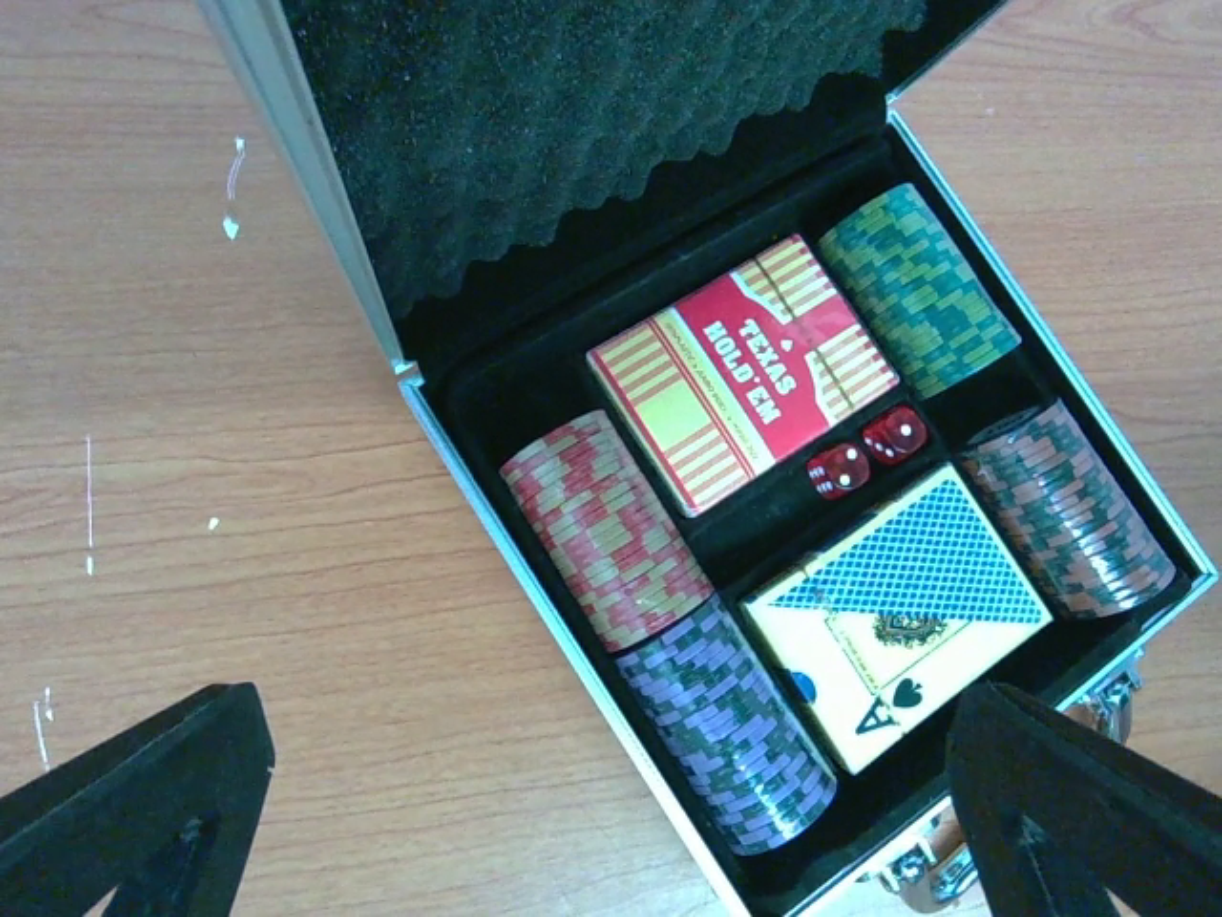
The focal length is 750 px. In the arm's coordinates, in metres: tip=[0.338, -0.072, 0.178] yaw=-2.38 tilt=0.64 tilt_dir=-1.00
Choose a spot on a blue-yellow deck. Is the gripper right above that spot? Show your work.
Blue-yellow deck: pixel (898, 612)
Where the gripper would land: (541, 655)
Gap right in the image ~ 0.116 m
Gap up in the image ~ 0.015 m
Image right, in the arm's axes = (cos(yaw), sin(yaw)) = (cos(-2.38), sin(-2.38)) = (-0.724, -0.690)
Image up, in the arm's axes = (-sin(yaw), cos(yaw)) = (0.690, -0.724)
Move = gap right * image right + gap up * image up = 0.116 * (-0.724, -0.690) + 0.015 * (0.690, -0.724) = (-0.074, -0.091) m
Target = tip + move = (0.338, -0.072) + (-0.074, -0.091) = (0.264, -0.163) m
Distance to move = sqrt((-0.074)**2 + (-0.091)**2) = 0.117 m
Lined up (within 0.02 m)? 0.117 >= 0.02, so no
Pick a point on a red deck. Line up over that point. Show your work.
Red deck: pixel (745, 373)
Where the gripper would land: (541, 655)
Gap right in the image ~ 0.067 m
Gap up in the image ~ 0.095 m
Image right, in the arm's axes = (cos(yaw), sin(yaw)) = (cos(-2.38), sin(-2.38)) = (-0.724, -0.690)
Image up, in the arm's axes = (-sin(yaw), cos(yaw)) = (0.690, -0.724)
Move = gap right * image right + gap up * image up = 0.067 * (-0.724, -0.690) + 0.095 * (0.690, -0.724) = (0.017, -0.115) m
Target = tip + move = (0.338, -0.072) + (0.017, -0.115) = (0.355, -0.187) m
Distance to move = sqrt(0.017**2 + (-0.115)**2) = 0.116 m
Lined up to begin with (within 0.02 m)? 0.116 >= 0.02, so no
